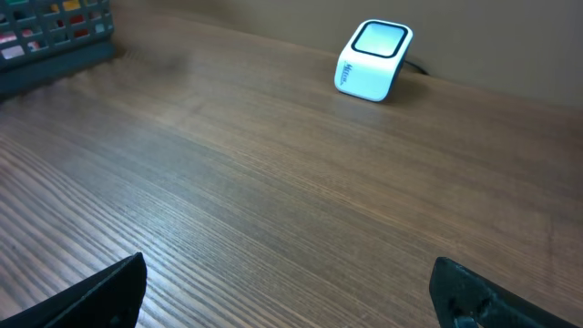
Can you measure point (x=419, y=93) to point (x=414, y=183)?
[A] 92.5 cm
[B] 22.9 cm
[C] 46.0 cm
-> B
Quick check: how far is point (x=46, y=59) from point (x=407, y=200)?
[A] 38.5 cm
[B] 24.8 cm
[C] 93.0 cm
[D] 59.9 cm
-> D
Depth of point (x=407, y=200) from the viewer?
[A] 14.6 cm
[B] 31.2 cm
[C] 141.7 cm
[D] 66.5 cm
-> B
